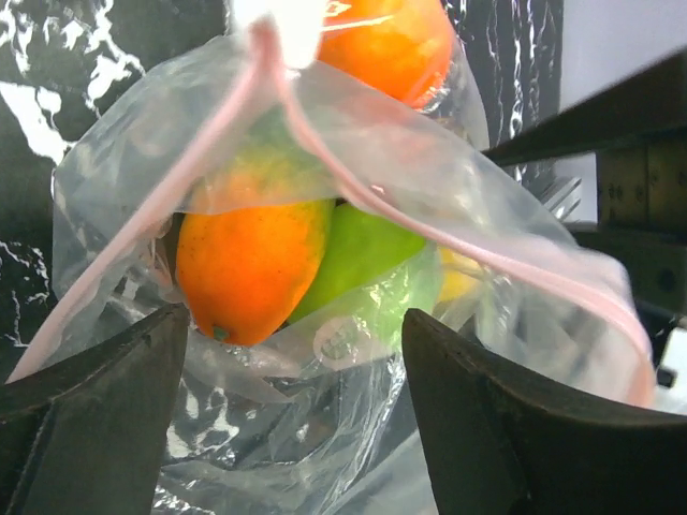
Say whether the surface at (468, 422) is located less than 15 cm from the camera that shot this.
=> yes
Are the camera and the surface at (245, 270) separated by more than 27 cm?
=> no
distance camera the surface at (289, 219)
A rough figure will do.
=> 16 cm
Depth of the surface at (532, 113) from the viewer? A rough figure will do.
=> 49 cm
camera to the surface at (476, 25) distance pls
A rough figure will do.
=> 37 cm
